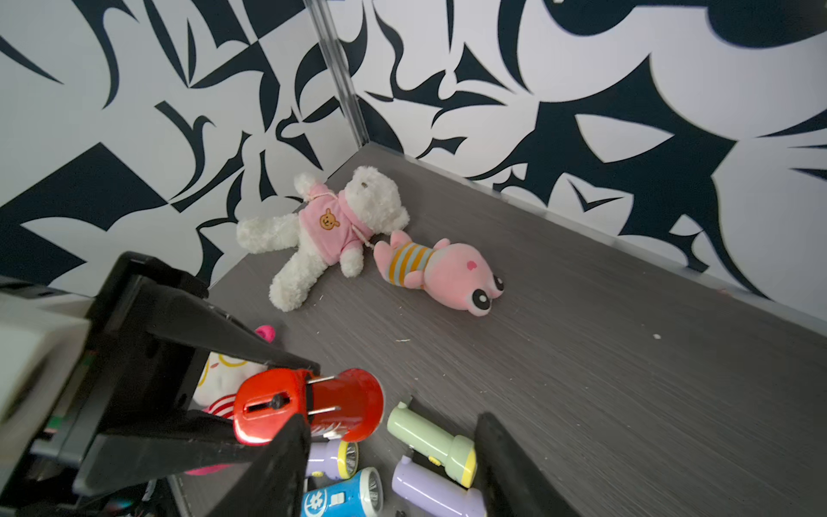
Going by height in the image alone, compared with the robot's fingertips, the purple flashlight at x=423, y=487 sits lower.
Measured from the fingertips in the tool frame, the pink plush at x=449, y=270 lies 3 inches to the right, 4 inches down and 12 inches forward.
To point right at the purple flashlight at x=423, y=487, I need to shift 1 inch to the right and 12 inches down.
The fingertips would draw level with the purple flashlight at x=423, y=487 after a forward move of 5 inches.
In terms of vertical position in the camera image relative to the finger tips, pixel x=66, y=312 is further up.
